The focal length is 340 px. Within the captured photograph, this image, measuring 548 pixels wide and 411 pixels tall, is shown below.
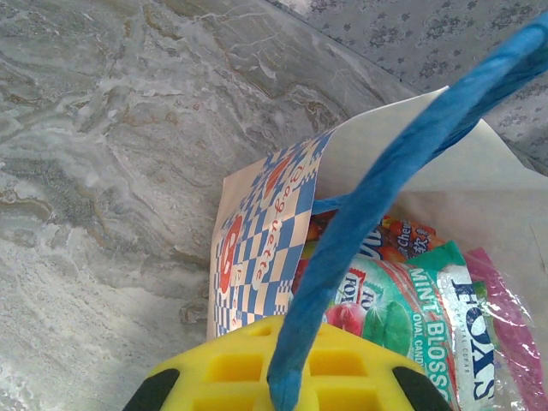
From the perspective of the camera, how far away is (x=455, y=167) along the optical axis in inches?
9.05

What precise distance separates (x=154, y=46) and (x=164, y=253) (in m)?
0.240

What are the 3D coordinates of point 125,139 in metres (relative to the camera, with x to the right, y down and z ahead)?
(-0.161, -0.070, 0.352)

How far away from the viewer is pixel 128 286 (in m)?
0.323

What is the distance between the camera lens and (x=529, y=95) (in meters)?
0.601

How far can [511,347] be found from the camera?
254mm

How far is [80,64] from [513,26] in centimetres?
57.7

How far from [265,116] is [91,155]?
21.2 cm

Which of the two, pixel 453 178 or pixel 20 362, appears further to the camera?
pixel 20 362

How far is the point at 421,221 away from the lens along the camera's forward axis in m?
0.350

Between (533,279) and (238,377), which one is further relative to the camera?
(533,279)

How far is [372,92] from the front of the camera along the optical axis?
0.545 metres

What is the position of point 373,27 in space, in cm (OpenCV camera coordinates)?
(15.0, -28.0, 52.4)

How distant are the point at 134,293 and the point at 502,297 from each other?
32.9cm

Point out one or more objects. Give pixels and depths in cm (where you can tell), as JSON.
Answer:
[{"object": "red-orange packet", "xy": [404, 238], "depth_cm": 29.9}, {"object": "pink-edged clear packet", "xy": [507, 292]}]

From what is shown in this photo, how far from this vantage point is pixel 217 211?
36.6 cm

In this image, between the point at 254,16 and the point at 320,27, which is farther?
the point at 320,27

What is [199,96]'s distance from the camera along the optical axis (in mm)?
402
